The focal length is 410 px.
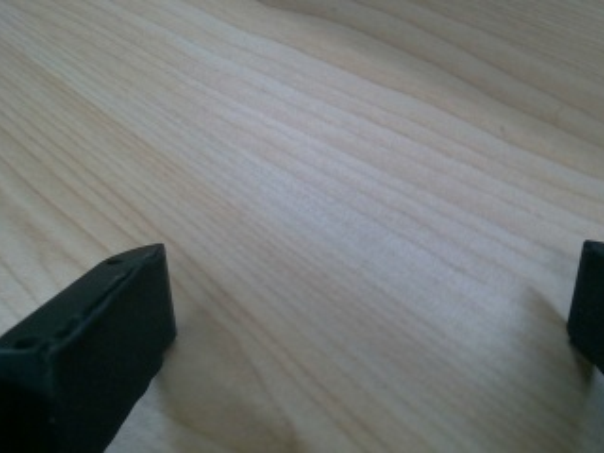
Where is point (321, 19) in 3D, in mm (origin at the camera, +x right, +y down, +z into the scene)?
(7, -74, 147)

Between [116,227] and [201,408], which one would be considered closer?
[201,408]

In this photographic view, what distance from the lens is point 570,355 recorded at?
90mm

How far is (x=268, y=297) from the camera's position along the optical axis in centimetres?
10.2

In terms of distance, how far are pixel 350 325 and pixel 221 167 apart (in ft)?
0.19

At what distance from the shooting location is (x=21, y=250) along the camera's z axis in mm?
113

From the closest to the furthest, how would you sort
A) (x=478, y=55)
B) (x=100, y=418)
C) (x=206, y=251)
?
(x=100, y=418) → (x=206, y=251) → (x=478, y=55)

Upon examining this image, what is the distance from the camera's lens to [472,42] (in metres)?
0.14

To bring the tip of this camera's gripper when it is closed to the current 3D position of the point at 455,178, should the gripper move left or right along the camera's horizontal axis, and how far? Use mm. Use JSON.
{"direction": "right", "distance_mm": 26}

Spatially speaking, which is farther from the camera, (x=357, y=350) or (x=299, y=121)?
(x=299, y=121)

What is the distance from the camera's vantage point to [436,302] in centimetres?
9.8

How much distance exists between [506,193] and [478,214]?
11mm

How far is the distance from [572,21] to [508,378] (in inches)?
5.11

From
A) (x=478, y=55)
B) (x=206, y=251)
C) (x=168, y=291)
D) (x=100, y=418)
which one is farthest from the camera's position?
(x=478, y=55)

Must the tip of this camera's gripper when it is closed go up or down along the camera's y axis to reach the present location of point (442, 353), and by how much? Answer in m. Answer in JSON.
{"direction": "down", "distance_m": 0.023}

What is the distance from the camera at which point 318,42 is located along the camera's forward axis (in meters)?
0.14

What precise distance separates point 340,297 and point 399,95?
0.226ft

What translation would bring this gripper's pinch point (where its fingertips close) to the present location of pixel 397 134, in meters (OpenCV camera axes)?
(0.011, -0.034, 0.010)

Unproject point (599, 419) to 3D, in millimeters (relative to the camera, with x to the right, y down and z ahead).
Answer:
(65, 42, 84)

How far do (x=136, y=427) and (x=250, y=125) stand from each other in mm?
85

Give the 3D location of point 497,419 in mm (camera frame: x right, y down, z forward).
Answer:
(43, 42, 86)

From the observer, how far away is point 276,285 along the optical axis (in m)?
0.10

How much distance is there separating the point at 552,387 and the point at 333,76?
0.353 ft

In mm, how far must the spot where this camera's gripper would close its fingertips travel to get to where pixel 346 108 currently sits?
46

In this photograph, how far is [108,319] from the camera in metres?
0.07

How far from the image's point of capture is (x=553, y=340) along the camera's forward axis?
92mm

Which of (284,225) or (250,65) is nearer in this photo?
(284,225)
